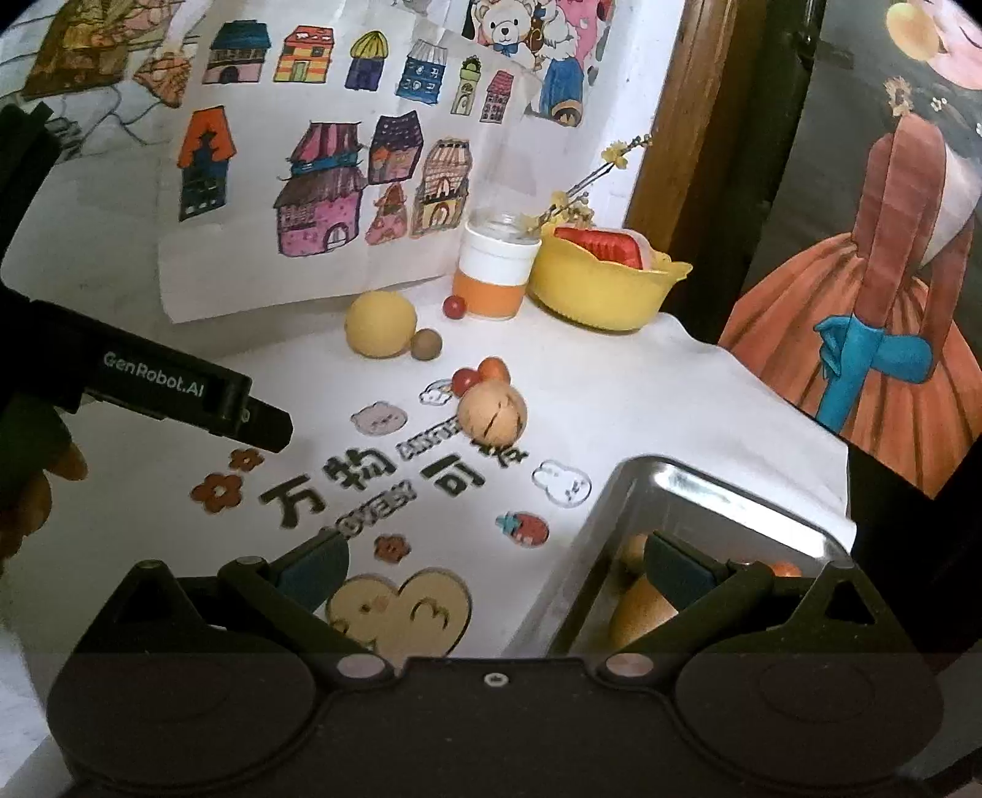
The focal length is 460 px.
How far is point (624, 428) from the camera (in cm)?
38.2
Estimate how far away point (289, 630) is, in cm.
6.2
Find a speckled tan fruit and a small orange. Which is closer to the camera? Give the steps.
Speckled tan fruit: pixel (492, 414), depth ≈ 30.3 cm
Small orange: pixel (492, 364), depth ≈ 36.3 cm
Compare the depths: 30.3 < 36.3
Closer to the camera: speckled tan fruit
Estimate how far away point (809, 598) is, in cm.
6.5
